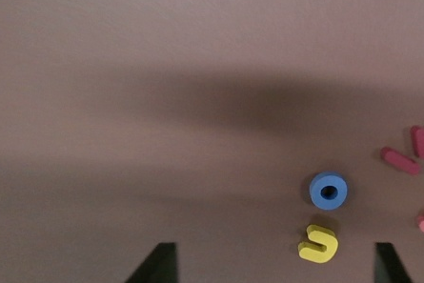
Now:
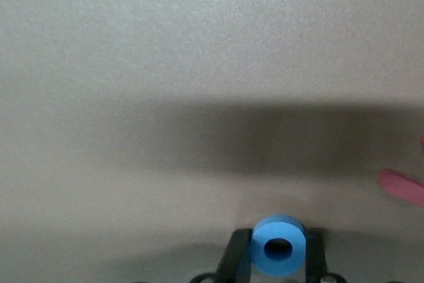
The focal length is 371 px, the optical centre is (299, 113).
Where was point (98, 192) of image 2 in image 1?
[205, 150]
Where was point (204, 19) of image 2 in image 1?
[287, 45]
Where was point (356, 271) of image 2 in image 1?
[361, 209]
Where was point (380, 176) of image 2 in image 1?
[383, 151]
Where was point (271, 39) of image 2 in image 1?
[327, 61]
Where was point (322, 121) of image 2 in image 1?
[352, 114]
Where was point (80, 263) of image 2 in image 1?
[187, 195]
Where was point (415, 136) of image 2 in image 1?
[407, 128]
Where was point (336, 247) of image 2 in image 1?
[351, 194]
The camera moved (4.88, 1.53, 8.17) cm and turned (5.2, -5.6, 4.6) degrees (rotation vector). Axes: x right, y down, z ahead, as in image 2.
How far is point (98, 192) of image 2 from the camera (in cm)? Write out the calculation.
In image 1: (205, 150)
Lens distortion: small
With the camera's turn undone = (205, 150) rotated by (-5.2, 5.6, -4.6) degrees = (246, 189)
Parallax in x = 246 - 98 = 148 px
Pixels from centre = 246 - 299 = -53 px
Depth = (focal length · move right - pixels from centre · move ahead) / parallax = (371 · 4.88 - (-53) · 8.17) / 148 = (1810.48 - (-433.01)) / 148 = 2243.49 / 148 = 15.2 cm
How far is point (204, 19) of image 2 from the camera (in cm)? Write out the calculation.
In image 1: (287, 45)
Lens distortion: small
With the camera's turn undone = (287, 45) rotated by (-5.2, 5.6, -4.6) degrees = (319, 79)
Parallax in x = 319 - 204 = 115 px
Pixels from centre = 319 - 299 = 20 px
Depth = (focal length · move right - pixels from centre · move ahead) / parallax = (371 · 4.88 - 20 · 8.17) / 115 = (1810.48 - 163.4) / 115 = 1647.08 / 115 = 14.3 cm
